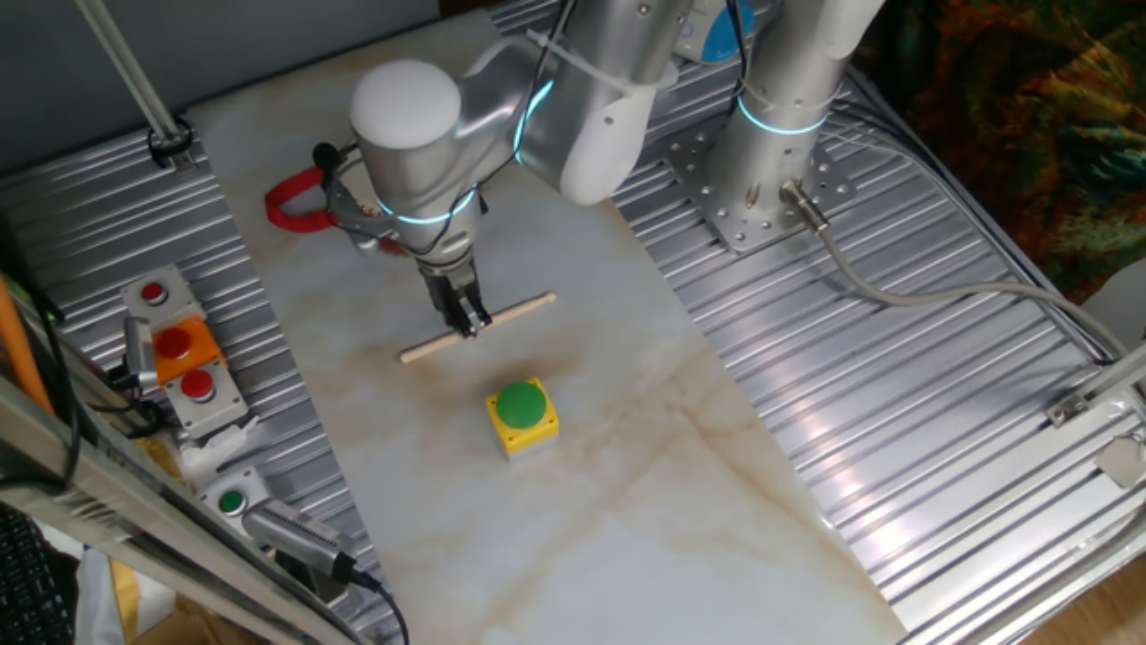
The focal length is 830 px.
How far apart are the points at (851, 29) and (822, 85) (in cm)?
9.0
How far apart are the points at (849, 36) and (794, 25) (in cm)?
6.5
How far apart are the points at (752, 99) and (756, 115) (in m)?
0.02
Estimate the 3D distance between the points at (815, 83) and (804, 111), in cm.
5.0
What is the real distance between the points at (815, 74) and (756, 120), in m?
0.11
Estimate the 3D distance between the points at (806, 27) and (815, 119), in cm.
16.5
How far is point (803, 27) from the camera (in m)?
0.94
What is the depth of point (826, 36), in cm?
93.0
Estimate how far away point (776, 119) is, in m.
1.06
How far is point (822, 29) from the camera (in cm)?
92.0
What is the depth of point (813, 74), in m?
0.99
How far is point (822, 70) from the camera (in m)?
0.99
